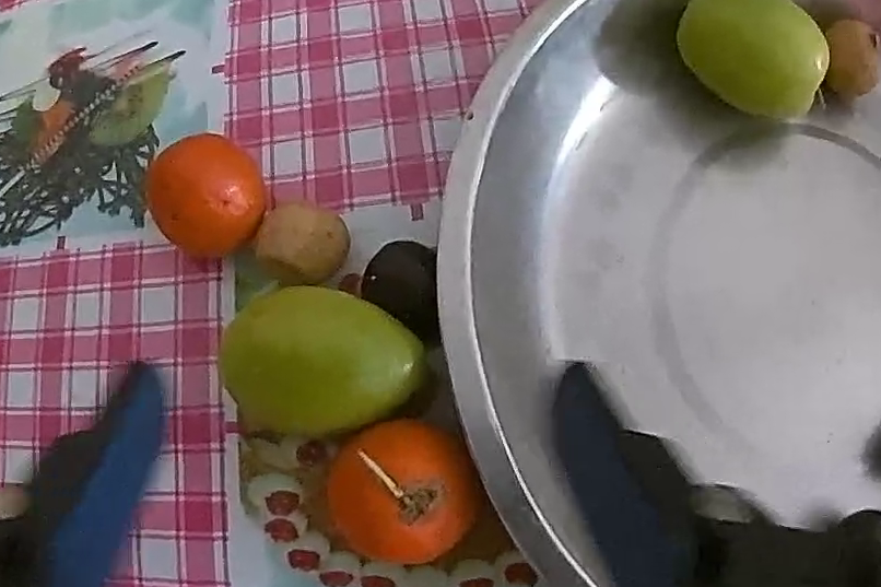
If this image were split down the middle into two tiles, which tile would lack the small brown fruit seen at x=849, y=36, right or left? Left
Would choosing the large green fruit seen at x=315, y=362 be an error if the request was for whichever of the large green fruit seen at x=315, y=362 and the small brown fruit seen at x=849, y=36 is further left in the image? No
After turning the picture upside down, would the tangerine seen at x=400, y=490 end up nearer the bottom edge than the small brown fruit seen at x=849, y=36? No
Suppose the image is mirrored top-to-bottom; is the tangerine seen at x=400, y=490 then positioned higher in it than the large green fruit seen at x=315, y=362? Yes
